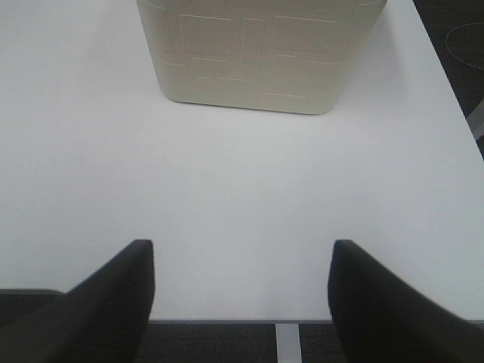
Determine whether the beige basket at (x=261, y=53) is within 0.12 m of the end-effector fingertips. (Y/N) N
